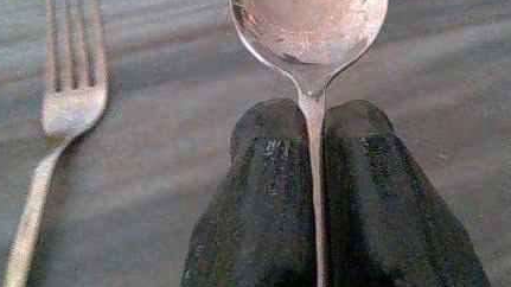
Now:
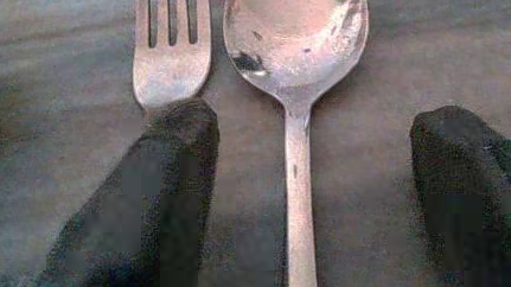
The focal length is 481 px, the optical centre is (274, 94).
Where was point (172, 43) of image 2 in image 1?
[75, 87]
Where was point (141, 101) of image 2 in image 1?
[49, 133]
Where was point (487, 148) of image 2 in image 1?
on the gripper
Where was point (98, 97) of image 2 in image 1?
[13, 134]
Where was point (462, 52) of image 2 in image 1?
hidden
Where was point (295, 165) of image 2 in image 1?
moved
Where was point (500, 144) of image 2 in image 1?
on the gripper
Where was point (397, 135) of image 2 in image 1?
moved
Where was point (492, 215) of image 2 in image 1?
on the gripper
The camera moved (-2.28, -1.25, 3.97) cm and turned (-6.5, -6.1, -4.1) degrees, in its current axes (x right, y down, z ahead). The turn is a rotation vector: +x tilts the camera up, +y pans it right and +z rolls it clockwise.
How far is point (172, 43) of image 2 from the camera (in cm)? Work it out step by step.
In image 1: (75, 87)
Lens distortion: small
Corrected for the turn = (75, 87) rotated by (6.5, 6.1, 4.1) degrees = (134, 21)
Shift in x = 134 - 172 = -38 px
Pixels from centre = 134 - 274 = -140 px
Depth = (focal length · move right - pixels from centre · move ahead) / shift = (481 · (-2.28) - (-140) · 3.97) / (-38) = (-1096.68 - (-555.8)) / (-38) = -540.88 / (-38) = 14.2 cm
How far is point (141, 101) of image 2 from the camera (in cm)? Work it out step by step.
In image 1: (49, 133)
Lens distortion: small
Corrected for the turn = (49, 133) rotated by (6.5, 6.1, 4.1) degrees = (109, 64)
Shift in y = 64 - 101 = -37 px
Pixels from centre = 64 - 94 = -30 px
Depth = (focal length · move down - pixels from centre · move ahead) / shift = (481 · (-1.25) - (-30) · 3.97) / (-37) = (-601.25 - (-119.1)) / (-37) = -482.15 / (-37) = 13.0 cm
